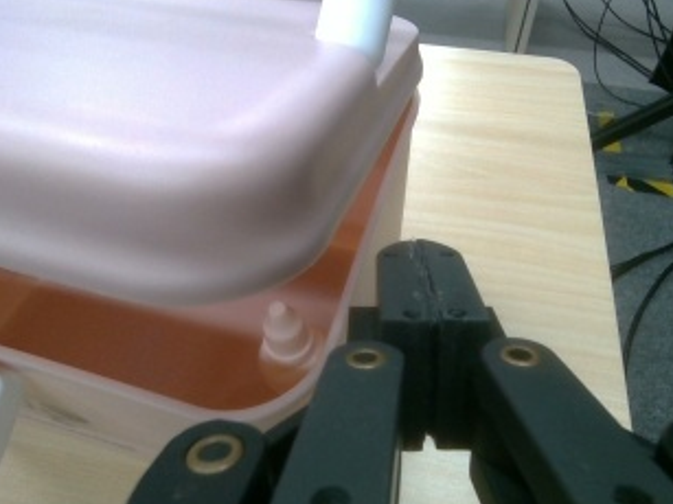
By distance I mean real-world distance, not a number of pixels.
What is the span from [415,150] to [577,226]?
128 mm

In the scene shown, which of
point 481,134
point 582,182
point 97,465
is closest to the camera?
point 97,465

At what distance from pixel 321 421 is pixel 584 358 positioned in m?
0.23

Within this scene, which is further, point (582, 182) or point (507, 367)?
point (582, 182)

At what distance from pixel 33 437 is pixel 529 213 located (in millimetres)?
306

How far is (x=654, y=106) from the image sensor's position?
1056 millimetres

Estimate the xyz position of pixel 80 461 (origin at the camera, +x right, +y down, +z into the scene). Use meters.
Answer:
(-0.120, 0.099, 0.233)

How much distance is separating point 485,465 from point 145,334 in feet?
0.77

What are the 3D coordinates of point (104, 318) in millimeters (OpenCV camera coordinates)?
(-130, 37, 277)

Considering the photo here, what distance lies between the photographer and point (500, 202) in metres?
0.32

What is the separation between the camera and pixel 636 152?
1206 millimetres

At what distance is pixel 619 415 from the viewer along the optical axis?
0.23m

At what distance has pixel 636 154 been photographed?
1.20 meters

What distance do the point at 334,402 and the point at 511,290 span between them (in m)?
0.24

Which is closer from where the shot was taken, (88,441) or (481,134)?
(88,441)

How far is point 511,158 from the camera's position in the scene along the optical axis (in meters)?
0.34

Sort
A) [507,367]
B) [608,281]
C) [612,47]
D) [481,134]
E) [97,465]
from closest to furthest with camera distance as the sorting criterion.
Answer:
[507,367] < [97,465] < [608,281] < [481,134] < [612,47]

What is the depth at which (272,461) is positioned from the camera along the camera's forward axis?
6.2cm

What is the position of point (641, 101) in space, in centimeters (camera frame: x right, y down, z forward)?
(89.8, -44.3, 132.5)

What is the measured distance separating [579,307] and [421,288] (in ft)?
0.71

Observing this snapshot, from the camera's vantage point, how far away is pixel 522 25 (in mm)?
1421

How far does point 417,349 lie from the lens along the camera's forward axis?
0.08 meters
